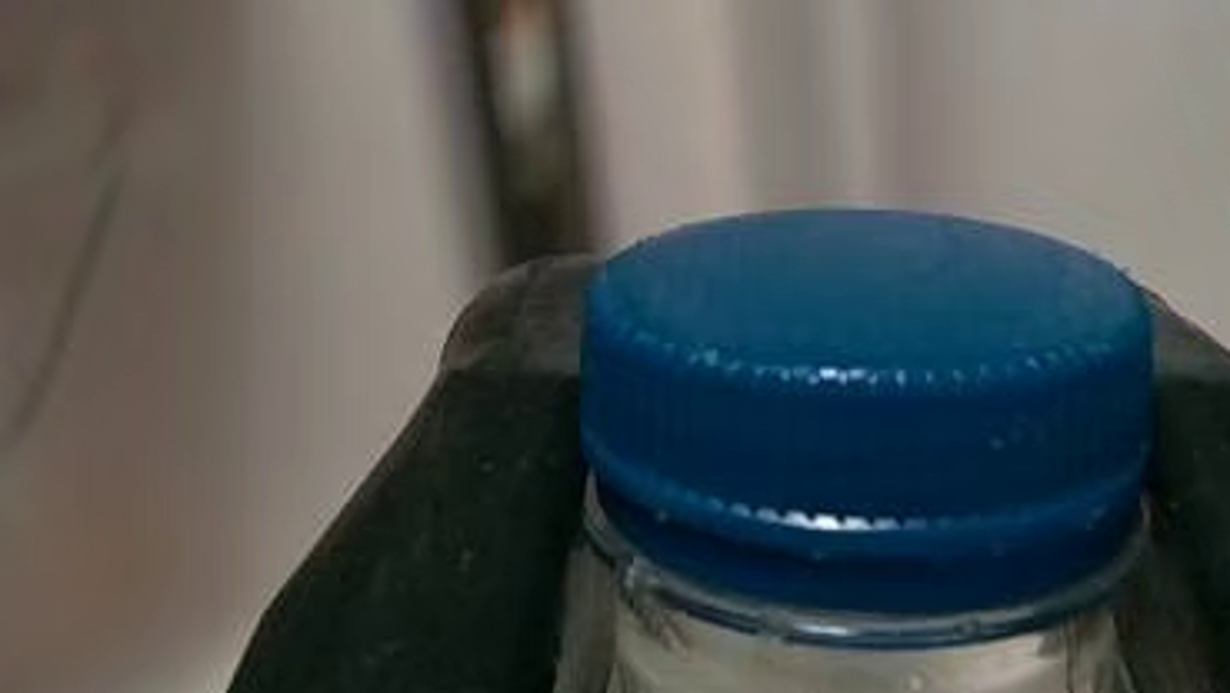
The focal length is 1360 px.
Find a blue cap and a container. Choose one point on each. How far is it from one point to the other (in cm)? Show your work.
Blue cap: at (871, 414), depth ≈ 5.9 cm
Container: at (925, 614), depth ≈ 6.2 cm
Offset in the image plane ≈ 1.0 cm
Depth offset = 6.2 − 5.9 = 0.3 cm
Distance = √(offset in the image plane² + depth offset²) = √(1.0² + 0.3²) = 1.0 cm
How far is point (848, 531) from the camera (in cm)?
5.9
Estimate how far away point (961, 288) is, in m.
0.071
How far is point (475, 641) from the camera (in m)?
0.057
